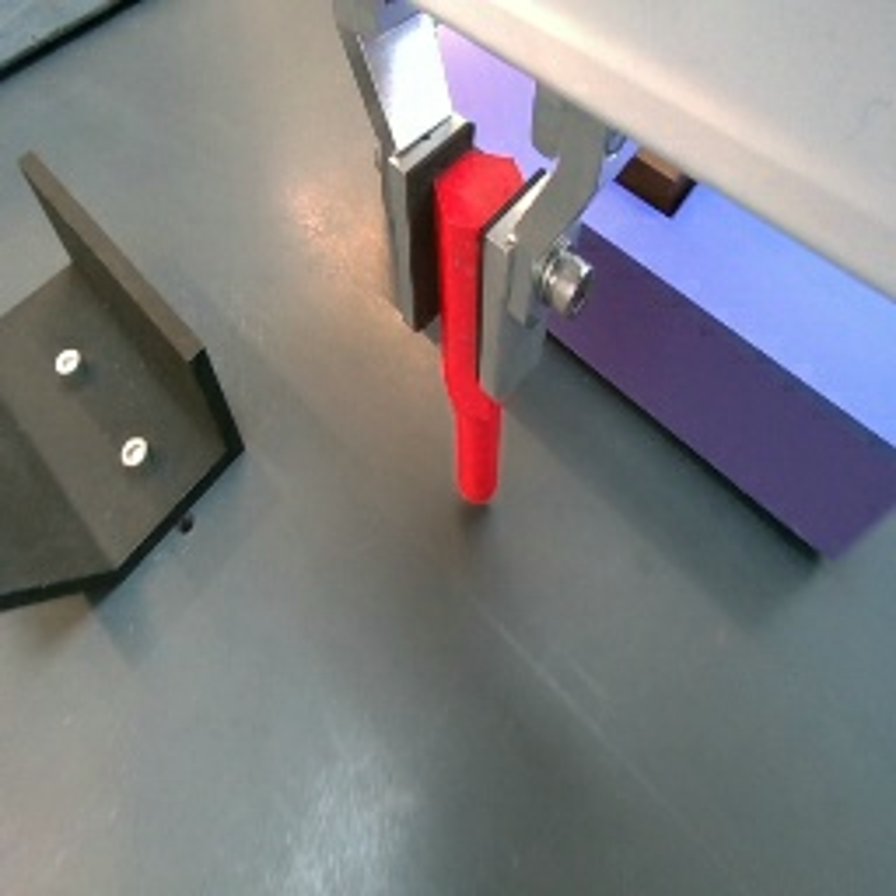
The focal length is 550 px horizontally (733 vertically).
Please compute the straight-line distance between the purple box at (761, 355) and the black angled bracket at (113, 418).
24.1 cm
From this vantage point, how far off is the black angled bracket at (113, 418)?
22.0 cm
